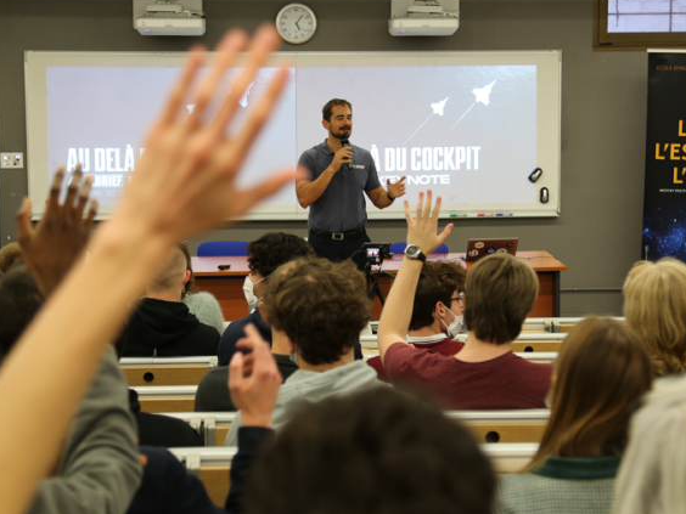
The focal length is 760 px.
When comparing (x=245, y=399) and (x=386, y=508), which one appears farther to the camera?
(x=245, y=399)

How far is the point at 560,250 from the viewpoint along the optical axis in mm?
7225

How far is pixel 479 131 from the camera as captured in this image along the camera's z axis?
7049 millimetres

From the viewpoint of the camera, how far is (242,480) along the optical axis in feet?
4.20

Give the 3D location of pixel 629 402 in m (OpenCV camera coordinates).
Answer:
(0.52, 0.27, 1.38)

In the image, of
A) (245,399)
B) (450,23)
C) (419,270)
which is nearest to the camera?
(245,399)

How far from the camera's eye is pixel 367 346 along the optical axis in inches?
126

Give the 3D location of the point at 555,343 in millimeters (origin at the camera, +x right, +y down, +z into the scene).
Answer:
(892, 362, 3175)

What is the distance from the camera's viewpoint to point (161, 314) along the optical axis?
9.35ft

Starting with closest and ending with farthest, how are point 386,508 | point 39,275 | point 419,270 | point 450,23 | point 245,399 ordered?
point 386,508
point 39,275
point 245,399
point 419,270
point 450,23

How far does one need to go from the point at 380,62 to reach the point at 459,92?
0.79 m

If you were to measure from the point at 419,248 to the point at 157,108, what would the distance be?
5382 mm

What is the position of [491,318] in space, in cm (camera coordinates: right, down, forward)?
(43, 18, 217)

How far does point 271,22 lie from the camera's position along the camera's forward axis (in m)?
7.09

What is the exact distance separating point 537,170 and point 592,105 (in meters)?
0.83

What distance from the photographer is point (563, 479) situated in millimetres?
1342

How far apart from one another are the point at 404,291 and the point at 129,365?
1.09m

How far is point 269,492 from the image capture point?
1.72 feet

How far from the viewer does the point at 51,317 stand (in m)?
0.49

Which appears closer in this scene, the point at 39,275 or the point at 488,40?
the point at 39,275

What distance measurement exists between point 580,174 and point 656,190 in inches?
27.4

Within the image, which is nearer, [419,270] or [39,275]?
[39,275]

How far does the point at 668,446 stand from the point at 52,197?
31.7 inches
